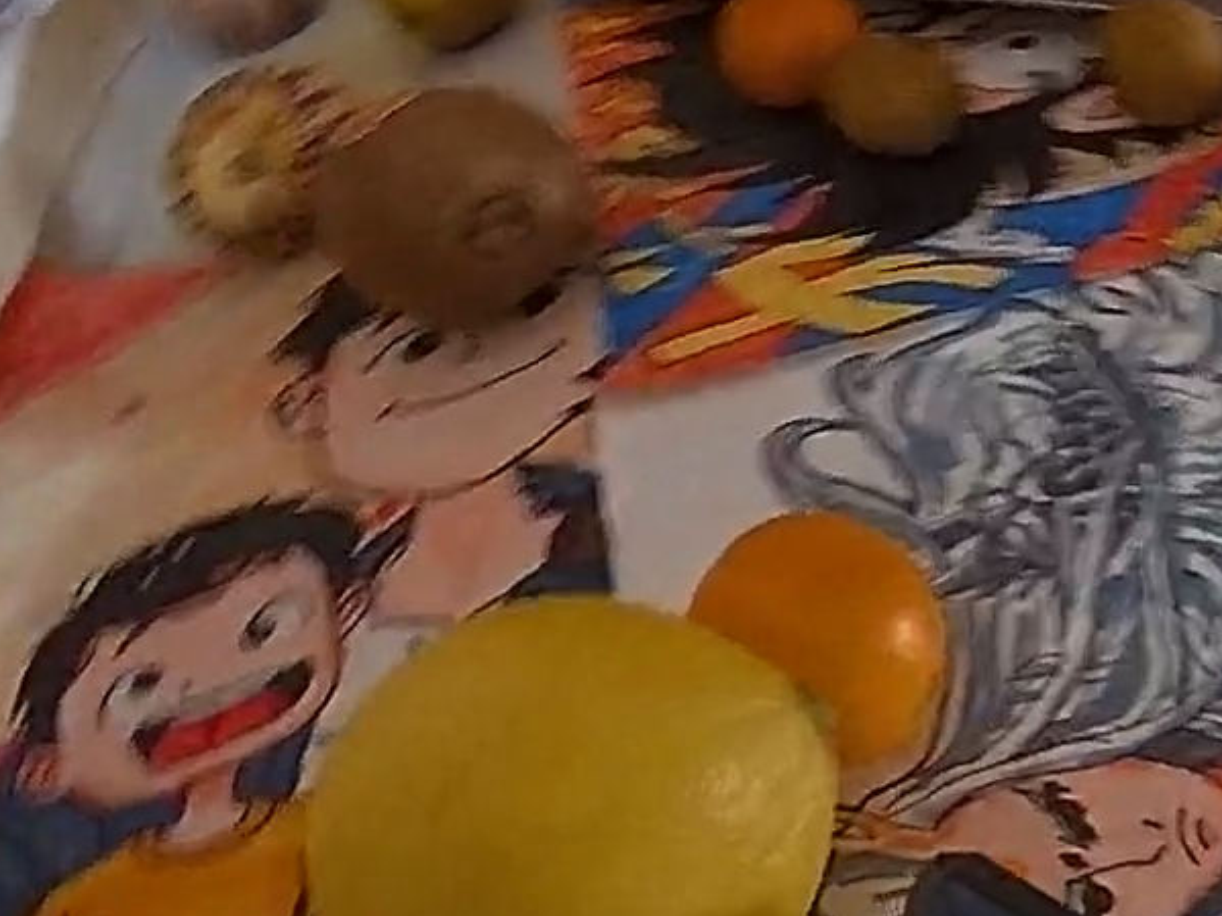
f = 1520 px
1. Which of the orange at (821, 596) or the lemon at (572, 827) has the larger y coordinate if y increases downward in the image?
the lemon
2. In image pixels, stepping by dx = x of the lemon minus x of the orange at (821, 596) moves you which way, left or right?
left
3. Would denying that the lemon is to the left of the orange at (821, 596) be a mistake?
yes
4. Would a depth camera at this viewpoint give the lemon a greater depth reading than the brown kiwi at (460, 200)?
no
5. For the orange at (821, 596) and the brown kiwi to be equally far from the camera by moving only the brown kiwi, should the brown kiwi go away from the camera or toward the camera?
toward the camera
